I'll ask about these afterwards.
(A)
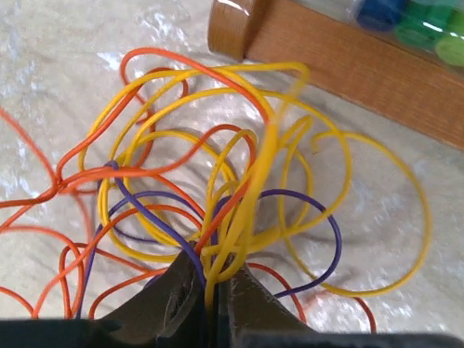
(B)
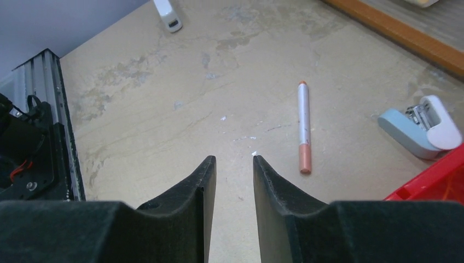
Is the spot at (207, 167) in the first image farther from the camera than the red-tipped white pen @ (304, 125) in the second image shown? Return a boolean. False
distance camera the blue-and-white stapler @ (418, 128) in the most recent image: 23.1 cm.
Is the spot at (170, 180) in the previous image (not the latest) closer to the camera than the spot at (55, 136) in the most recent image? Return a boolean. True
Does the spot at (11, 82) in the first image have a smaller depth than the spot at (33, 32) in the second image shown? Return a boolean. True
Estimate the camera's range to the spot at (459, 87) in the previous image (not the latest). 11.5 cm.
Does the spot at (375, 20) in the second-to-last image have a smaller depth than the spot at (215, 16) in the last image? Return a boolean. True
